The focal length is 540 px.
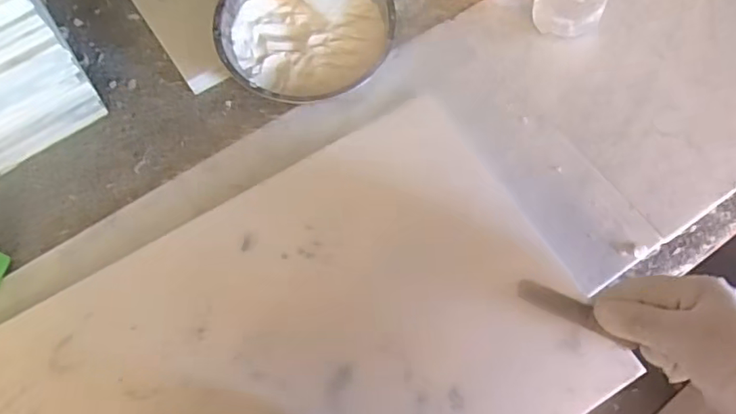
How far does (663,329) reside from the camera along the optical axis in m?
0.344

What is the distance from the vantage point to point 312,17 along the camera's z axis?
53.0cm

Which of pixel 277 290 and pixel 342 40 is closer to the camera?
pixel 277 290

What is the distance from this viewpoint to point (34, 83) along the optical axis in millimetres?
493

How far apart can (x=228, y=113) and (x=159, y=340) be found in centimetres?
22.9

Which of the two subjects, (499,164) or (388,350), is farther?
(499,164)

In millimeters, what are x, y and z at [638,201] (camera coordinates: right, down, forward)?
(237, -4, 466)

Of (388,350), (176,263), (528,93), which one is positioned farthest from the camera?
(528,93)

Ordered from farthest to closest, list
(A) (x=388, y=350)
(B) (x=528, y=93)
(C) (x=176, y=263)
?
(B) (x=528, y=93) > (C) (x=176, y=263) > (A) (x=388, y=350)

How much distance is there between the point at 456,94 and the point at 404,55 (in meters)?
0.069

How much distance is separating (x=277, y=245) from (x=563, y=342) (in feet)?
0.802

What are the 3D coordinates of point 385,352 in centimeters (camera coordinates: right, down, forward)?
(1.4, 11.4, 41.6)

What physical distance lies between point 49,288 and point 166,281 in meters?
0.102

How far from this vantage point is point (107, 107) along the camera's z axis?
55.7 cm

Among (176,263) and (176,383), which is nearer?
(176,383)

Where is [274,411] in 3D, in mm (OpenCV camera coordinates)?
(-69, 152, 400)

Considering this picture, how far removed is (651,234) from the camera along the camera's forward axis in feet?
1.495

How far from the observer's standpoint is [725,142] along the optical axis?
48.3cm

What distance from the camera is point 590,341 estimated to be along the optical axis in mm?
407

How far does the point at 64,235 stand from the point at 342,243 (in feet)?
0.840

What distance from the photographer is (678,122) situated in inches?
19.41

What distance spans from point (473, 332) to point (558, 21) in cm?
31.8

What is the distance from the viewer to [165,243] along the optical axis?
476mm
